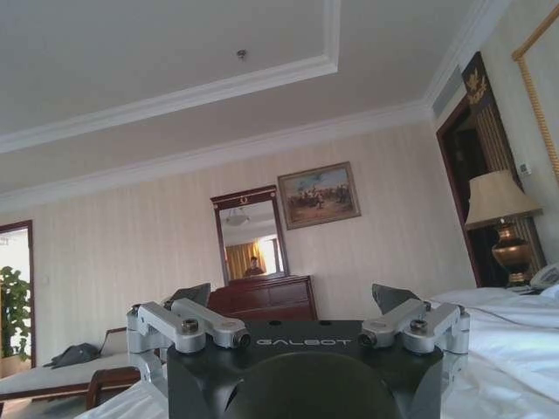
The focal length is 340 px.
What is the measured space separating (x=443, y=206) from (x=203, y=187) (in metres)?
2.45

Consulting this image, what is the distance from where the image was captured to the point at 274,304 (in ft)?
9.82

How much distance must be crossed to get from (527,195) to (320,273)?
1837 mm

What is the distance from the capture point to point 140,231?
374.3cm

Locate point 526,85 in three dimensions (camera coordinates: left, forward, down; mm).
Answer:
(-1446, 1960, -730)

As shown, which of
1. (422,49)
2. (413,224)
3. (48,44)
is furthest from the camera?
(413,224)

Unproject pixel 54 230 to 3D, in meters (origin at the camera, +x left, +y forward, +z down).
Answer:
(2.531, 3.884, 0.215)

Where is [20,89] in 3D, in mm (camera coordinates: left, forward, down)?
(1850, 2457, -891)

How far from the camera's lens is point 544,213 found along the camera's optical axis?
202.2 centimetres

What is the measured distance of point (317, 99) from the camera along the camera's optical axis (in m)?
3.15

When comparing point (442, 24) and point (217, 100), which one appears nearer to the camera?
point (442, 24)

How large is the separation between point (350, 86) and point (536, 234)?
182.2 cm

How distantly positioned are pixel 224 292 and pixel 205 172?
1.38 m

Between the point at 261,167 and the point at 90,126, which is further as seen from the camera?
the point at 261,167

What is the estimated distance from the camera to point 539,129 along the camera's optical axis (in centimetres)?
192.4

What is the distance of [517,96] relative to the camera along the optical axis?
6.749 feet

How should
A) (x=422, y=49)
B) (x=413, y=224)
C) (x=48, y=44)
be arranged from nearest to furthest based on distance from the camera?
(x=48, y=44) < (x=422, y=49) < (x=413, y=224)

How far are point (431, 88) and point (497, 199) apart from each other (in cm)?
164.7

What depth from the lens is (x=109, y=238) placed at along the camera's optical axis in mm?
3779

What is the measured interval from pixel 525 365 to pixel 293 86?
2610 mm

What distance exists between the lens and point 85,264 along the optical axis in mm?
3766

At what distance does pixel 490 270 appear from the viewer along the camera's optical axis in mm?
2969

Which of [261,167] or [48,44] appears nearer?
[48,44]
